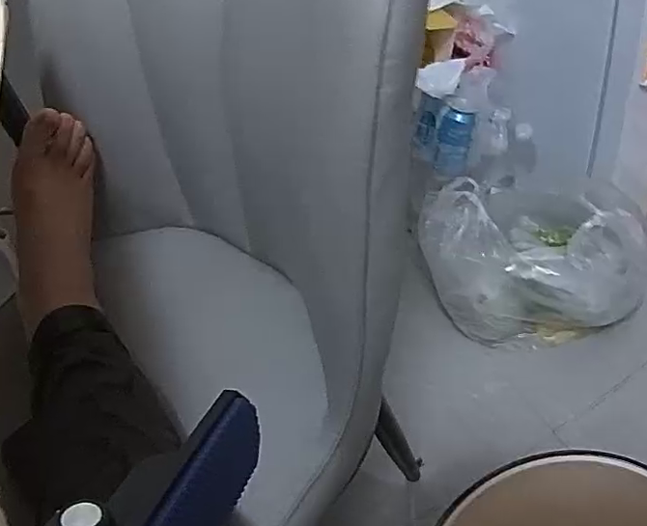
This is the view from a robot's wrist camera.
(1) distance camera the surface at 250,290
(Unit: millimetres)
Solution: It's about 570 millimetres away.
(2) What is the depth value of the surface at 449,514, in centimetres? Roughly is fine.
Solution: 41 centimetres.
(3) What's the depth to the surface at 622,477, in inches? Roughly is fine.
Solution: 16 inches.
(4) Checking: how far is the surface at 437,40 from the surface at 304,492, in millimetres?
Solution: Straight line: 829 millimetres.
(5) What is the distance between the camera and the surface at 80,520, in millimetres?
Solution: It's 76 millimetres away.
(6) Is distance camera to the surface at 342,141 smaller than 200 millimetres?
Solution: no
